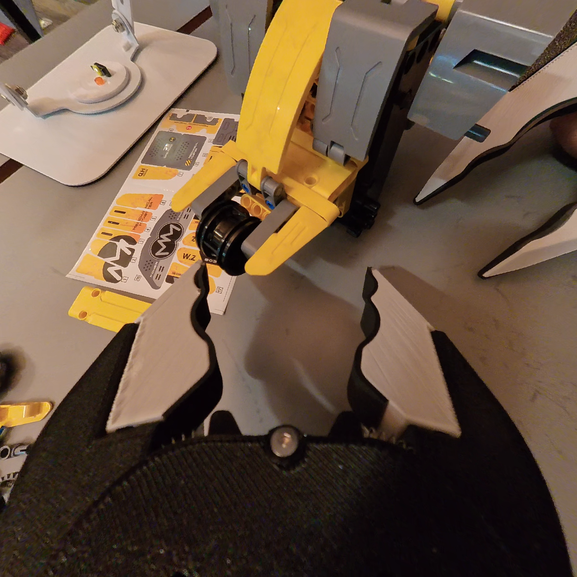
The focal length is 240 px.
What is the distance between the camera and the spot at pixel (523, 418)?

It's about 13 cm away.

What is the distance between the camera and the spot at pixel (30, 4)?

It's about 122 cm away.

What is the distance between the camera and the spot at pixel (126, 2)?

It's about 24 cm away.

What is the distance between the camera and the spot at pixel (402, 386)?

It's about 7 cm away.

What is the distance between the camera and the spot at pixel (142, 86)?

It's about 25 cm away.

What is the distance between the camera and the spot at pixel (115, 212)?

It's about 20 cm away.

